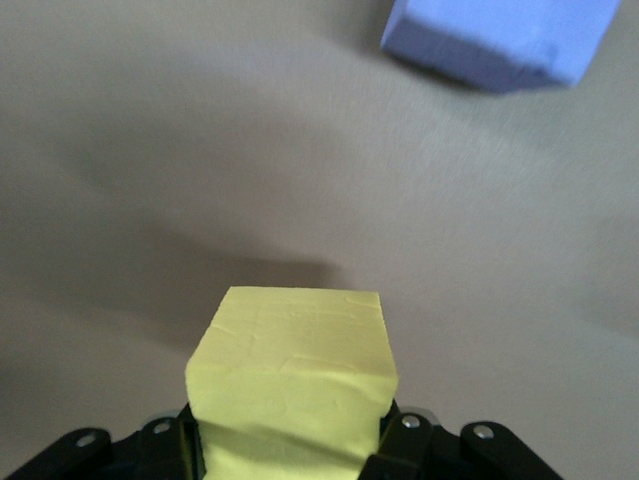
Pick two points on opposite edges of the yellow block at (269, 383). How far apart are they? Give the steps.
Real span ≈ 6.1 cm
Endpoints: (187, 383), (396, 383)
Span in pixels = 396 - 187 = 209 px
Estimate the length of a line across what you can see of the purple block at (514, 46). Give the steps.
Real span ≈ 7.8 cm
Endpoints: (381, 46), (597, 46)
Span in pixels = 597 - 381 = 216 px
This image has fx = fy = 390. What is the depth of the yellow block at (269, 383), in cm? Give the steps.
Depth = focal length × real span / span in pixels = 390 × 6.1 / 209 = 11.4 cm
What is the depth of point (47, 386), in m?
0.227
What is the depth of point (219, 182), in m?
0.190
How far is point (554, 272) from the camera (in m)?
0.203
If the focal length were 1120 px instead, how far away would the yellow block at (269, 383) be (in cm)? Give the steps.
Depth = focal length × real span / span in pixels = 1120 × 6.1 / 209 = 32.7 cm
